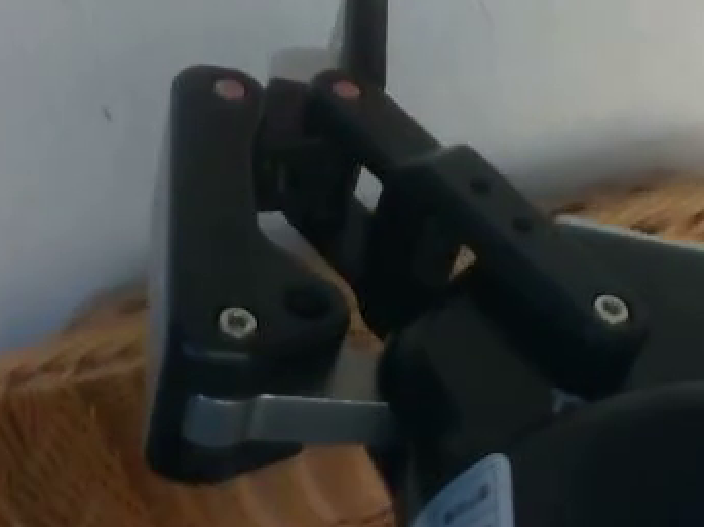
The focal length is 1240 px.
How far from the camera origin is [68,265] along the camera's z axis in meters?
0.45

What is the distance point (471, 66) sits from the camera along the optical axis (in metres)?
0.41

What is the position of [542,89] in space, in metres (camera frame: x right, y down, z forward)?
(0.064, -0.058, 0.411)

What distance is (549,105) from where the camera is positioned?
0.41 metres

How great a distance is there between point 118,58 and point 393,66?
0.284 feet

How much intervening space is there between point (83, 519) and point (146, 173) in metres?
0.13

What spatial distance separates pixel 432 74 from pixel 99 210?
12.3 cm

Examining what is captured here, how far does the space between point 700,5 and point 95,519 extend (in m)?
0.28

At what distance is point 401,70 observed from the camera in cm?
40.4

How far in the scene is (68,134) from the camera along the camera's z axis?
0.41 metres

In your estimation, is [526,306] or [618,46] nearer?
[526,306]

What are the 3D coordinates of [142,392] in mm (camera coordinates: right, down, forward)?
(-76, 47, 465)

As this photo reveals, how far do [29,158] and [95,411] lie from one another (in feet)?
0.34

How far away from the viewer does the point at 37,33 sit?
39.0 centimetres

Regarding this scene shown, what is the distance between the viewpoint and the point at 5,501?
0.42 meters

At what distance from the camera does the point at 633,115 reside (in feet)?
1.38

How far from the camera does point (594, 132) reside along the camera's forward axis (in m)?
0.42

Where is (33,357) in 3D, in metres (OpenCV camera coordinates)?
(-0.096, 0.029, 0.389)

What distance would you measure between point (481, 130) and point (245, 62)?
0.08 meters
